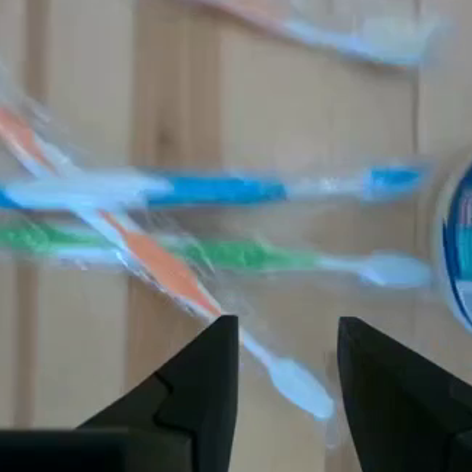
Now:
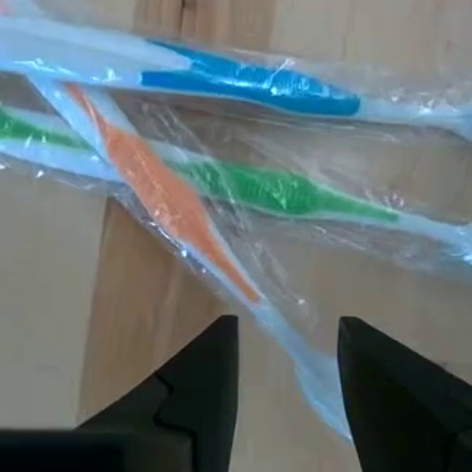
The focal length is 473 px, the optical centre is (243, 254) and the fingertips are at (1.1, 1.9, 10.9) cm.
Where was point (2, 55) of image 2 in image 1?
[58, 201]
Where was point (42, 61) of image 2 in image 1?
[83, 200]
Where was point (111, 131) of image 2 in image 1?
[128, 234]
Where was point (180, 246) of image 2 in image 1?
[180, 299]
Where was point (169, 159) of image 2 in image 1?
[167, 245]
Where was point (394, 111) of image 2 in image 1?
[310, 191]
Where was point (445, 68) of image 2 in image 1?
[341, 156]
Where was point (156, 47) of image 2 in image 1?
[149, 178]
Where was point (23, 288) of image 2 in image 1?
[80, 345]
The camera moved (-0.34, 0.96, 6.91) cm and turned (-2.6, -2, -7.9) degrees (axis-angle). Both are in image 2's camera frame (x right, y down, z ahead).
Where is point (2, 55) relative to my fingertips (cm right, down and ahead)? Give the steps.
Same point in image 1: (58, 201)
Lens distortion: small
With the camera's turn undone = (58, 201) rotated by (2.6, 2, 7.9) degrees = (86, 156)
Disparity in y = 156 - 55 = 101 px
Pixels from centre = 156 - 254 = -98 px
Depth = (focal length * move down - pixels from centre * move ahead) / disparity = (473 * 0.96 - (-98) * 6.91) / 101 = (454.08 - (-677.18)) / 101 = 1131.26 / 101 = 11.2 cm
Right of the camera = (x - centre x) * depth / focal length = (2 - 243) * 11.2 / 473 = -5.7 cm
Down from the camera = (y - centre y) * depth / focal length = (55 - 254) * 11.2 / 473 = -4.7 cm
Offset = (right, down, depth) - fingertips = (-5.7, -4.7, 11.2) - (1.1, 1.9, 10.9) = (-6.8, -6.6, 0.3) cm
Between the fingers? no
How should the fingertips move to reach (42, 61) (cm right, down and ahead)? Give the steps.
Same point in image 1: (83, 200)
Lens distortion: small
With the camera's turn undone = (83, 200) rotated by (2.6, 2, 7.9) degrees = (110, 159)
Disparity in y = 159 - 61 = 98 px
Pixels from centre = 159 - 254 = -95 px
Depth = (focal length * move down - pixels from centre * move ahead) / disparity = (473 * 0.96 - (-95) * 6.91) / 98 = (454.08 - (-656.45)) / 98 = 1110.53 / 98 = 11.3 cm
Right of the camera = (x - centre x) * depth / focal length = (42 - 243) * 11.3 / 473 = -4.8 cm
Down from the camera = (y - centre y) * depth / focal length = (61 - 254) * 11.3 / 473 = -4.6 cm
Offset = (right, down, depth) - fingertips = (-4.8, -4.6, 11.3) - (1.1, 1.9, 10.9) = (-5.9, -6.5, 0.4) cm
Between the fingers? no
